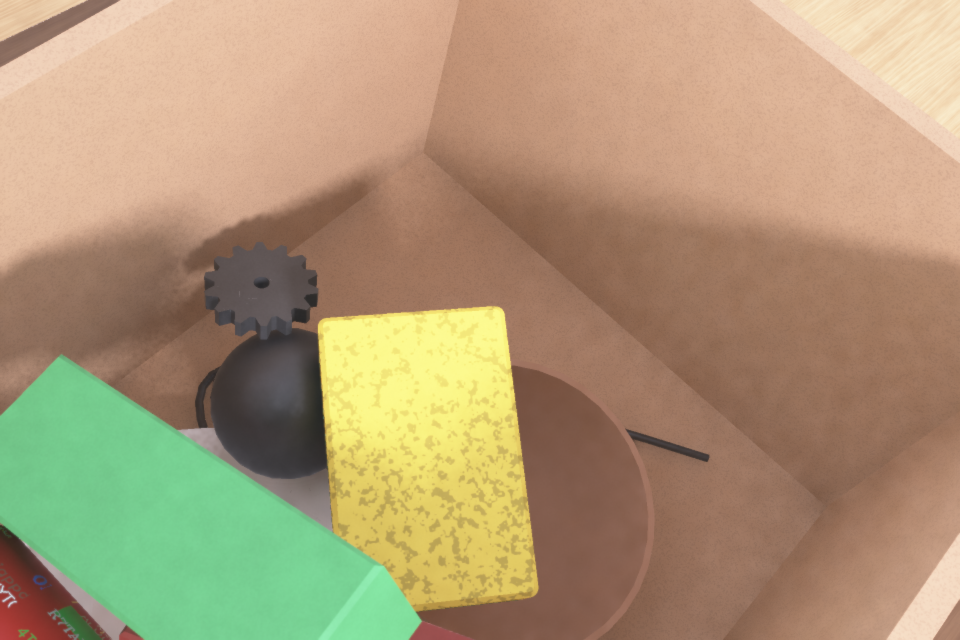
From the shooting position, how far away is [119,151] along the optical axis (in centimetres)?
38.7

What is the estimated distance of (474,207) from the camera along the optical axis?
1.974ft

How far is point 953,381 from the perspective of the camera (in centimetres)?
44.6

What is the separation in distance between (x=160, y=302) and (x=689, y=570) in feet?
0.895

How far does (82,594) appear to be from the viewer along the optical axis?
460mm

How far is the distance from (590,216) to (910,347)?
16.4 cm

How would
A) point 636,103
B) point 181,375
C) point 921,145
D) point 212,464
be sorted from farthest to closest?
point 181,375 → point 636,103 → point 921,145 → point 212,464

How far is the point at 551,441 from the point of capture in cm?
51.9

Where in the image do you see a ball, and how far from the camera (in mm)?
[272,405], 439 mm

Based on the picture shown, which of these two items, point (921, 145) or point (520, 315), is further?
point (520, 315)

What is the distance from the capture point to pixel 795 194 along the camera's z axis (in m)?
0.443

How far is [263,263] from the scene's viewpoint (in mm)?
470

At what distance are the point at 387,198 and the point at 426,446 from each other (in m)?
0.210

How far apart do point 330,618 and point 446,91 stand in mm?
353

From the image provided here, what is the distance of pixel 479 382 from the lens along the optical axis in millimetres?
429

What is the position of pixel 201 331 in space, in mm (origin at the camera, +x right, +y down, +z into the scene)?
(-134, 6, 537)

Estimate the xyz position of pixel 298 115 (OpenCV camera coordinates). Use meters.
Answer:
(-0.076, -0.086, 0.470)

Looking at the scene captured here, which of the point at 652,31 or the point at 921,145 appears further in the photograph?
the point at 652,31
